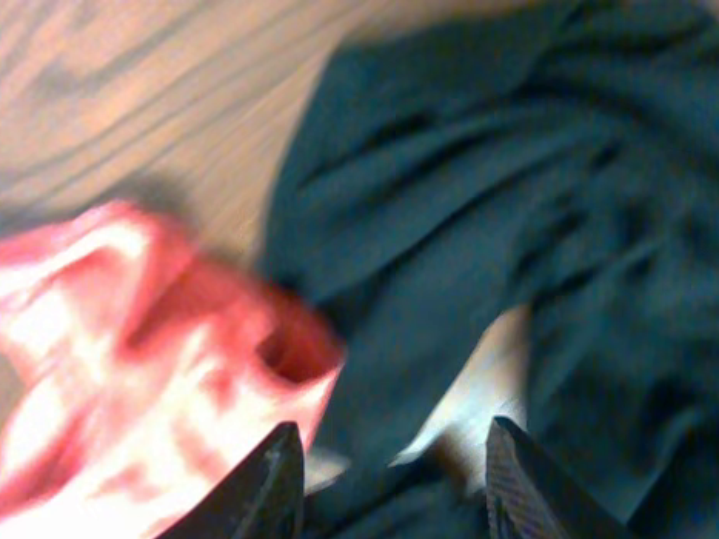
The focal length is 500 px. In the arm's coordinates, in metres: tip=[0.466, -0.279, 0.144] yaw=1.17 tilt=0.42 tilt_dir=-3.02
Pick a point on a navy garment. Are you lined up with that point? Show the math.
Navy garment: at (555, 160)
Spot straight below the gripper: (456, 334)
Gap right in the image ≈ 0.040 m
Gap up in the image ≈ 0.077 m
Image right, in the arm's axes = (cos(yaw), sin(yaw)) = (cos(1.17), sin(1.17)) = (0.390, 0.921)
Image up, in the arm's axes = (-sin(yaw), cos(yaw)) = (-0.921, 0.390)
Move = gap right × image right + gap up × image up = 0.040 × (0.390, 0.921) + 0.077 × (-0.921, 0.390) = (-0.055, 0.067) m
New position = tip + move = (0.466, -0.279) + (-0.055, 0.067) = (0.411, -0.212) m
Distance to move = √((-0.055)² + 0.067²) = 0.087 m
Lined up (within 0.02 m)? 0.087 ≥ 0.02, so no
